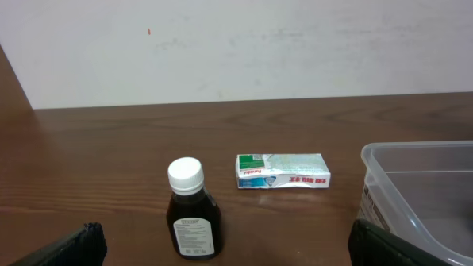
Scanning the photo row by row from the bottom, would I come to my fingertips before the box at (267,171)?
yes
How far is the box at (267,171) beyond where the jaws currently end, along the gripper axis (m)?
0.214 m
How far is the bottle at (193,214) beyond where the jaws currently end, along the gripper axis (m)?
0.109 m
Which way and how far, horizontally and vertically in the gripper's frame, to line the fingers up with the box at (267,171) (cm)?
right: 6.1 cm; down: 10.8 cm
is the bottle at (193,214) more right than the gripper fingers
no
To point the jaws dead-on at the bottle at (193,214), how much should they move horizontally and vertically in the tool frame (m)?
left: 0.025 m; down: 0.089 m
